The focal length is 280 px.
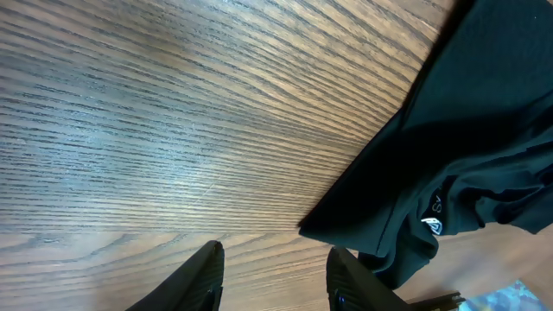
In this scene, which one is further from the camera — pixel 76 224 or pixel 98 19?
pixel 76 224

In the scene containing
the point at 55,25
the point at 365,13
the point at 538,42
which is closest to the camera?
the point at 55,25

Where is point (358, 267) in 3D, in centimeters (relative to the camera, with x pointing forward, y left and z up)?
(7.4, -2.1, -2.9)

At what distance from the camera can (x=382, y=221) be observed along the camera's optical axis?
20.3 centimetres

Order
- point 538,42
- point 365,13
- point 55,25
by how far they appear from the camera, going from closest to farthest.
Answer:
point 55,25 → point 365,13 → point 538,42

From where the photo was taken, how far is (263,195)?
182 millimetres

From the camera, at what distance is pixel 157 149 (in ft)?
0.435

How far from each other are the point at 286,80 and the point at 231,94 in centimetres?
2.8

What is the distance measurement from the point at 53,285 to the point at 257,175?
135mm

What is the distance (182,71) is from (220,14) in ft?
0.089

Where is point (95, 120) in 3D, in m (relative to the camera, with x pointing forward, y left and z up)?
(0.114, 0.075, 0.015)

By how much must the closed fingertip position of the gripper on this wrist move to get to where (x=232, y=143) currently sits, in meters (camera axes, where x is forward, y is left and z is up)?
(0.052, 0.023, 0.040)

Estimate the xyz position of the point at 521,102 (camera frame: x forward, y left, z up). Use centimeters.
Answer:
(18.8, -16.5, 3.7)

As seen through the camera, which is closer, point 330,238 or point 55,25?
point 55,25

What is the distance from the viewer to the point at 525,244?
0.581 m

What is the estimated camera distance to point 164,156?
137mm

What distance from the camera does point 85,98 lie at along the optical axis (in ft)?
0.354

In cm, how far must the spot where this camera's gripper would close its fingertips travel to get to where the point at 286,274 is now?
18.2

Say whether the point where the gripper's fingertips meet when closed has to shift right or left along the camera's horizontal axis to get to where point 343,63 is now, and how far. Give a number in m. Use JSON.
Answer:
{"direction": "right", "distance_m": 0.034}

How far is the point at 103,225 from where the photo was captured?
0.488 ft

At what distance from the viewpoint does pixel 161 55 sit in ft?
0.355

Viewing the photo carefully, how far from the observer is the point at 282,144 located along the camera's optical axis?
0.160 metres

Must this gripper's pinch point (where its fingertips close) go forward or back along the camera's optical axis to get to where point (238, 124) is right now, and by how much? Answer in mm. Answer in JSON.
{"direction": "forward", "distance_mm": 46}

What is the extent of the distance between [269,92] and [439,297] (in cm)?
65.1

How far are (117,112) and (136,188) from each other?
0.044 m

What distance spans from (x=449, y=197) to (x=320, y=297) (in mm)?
190
